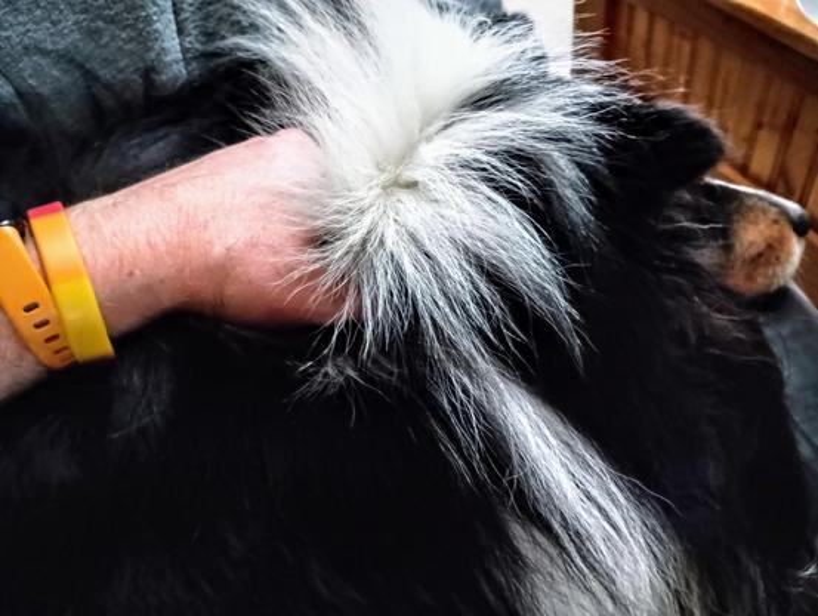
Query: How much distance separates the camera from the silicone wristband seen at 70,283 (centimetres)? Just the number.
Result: 58.4
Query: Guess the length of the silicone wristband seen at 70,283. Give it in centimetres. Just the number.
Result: 7.0
